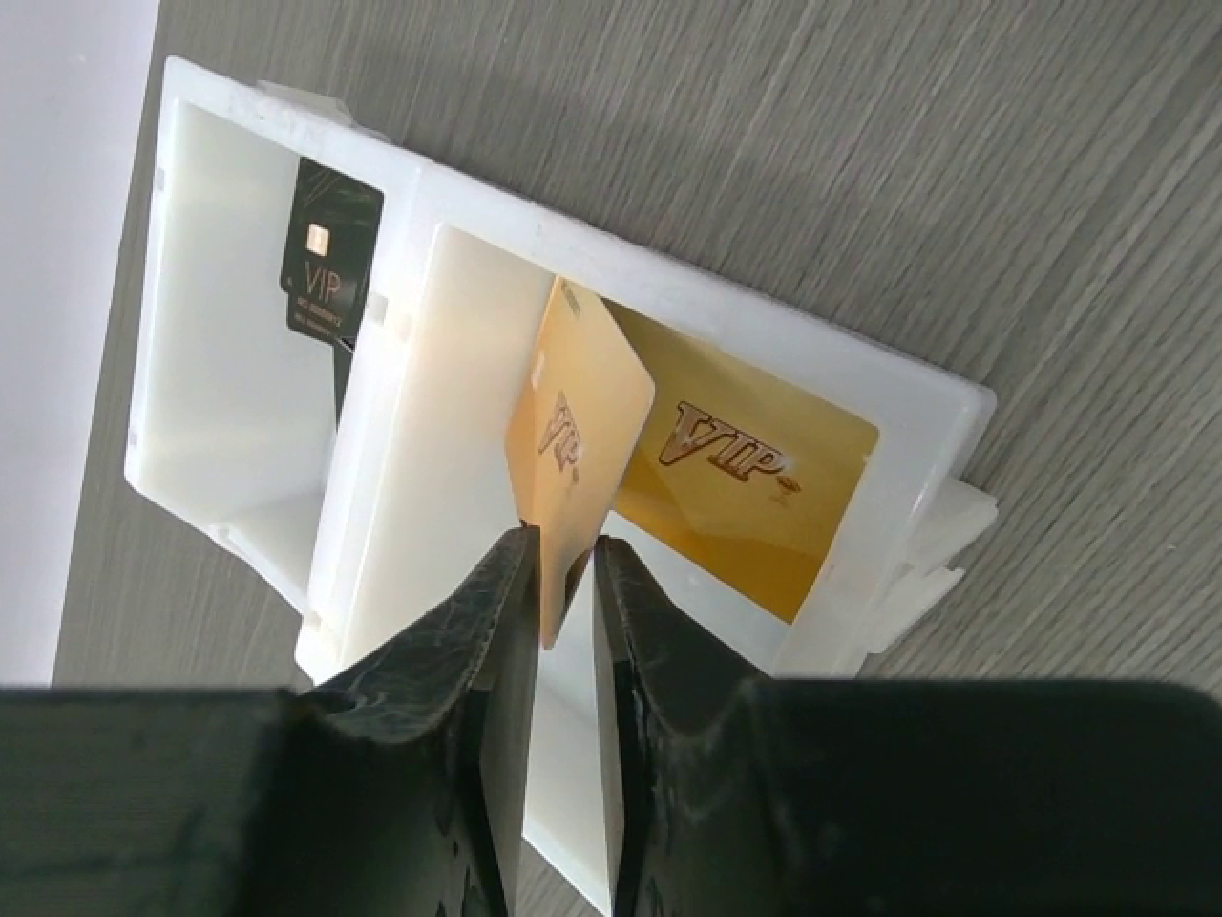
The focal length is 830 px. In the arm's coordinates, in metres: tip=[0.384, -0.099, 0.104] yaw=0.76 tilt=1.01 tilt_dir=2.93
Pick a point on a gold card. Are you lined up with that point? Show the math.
Gold card: pixel (753, 449)
Spot straight below the gripper: (572, 551)
Gap right in the image ~ 0.012 m
Gap up in the image ~ 0.017 m
Image right, in the arm's axes = (cos(yaw), sin(yaw)) = (cos(0.76), sin(0.76)) = (0.725, 0.689)
Image up, in the arm's axes = (-sin(yaw), cos(yaw)) = (-0.689, 0.725)
Move = gap right * image right + gap up * image up = 0.012 * (0.725, 0.689) + 0.017 * (-0.689, 0.725) = (-0.003, 0.021) m
Goal = tip + move = (0.384, -0.099) + (-0.003, 0.021) = (0.381, -0.078) m
Distance to move = sqrt((-0.003)**2 + 0.021**2) = 0.021 m
Lined up (within 0.02 m)? 0.021 >= 0.02, so no
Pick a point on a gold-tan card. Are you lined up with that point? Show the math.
Gold-tan card: pixel (590, 390)
Spot straight below the gripper: (572, 551)
Gap right in the image ~ -0.004 m
Gap up in the image ~ 0.030 m
Image right, in the arm's axes = (cos(yaw), sin(yaw)) = (cos(0.76), sin(0.76)) = (0.725, 0.689)
Image up, in the arm's axes = (-sin(yaw), cos(yaw)) = (-0.689, 0.725)
Move = gap right * image right + gap up * image up = -0.004 * (0.725, 0.689) + 0.030 * (-0.689, 0.725) = (-0.024, 0.019) m
Goal = tip + move = (0.384, -0.099) + (-0.024, 0.019) = (0.360, -0.080) m
Distance to move = sqrt((-0.024)**2 + 0.019**2) = 0.031 m
Lined up (within 0.02 m)? 0.031 >= 0.02, so no
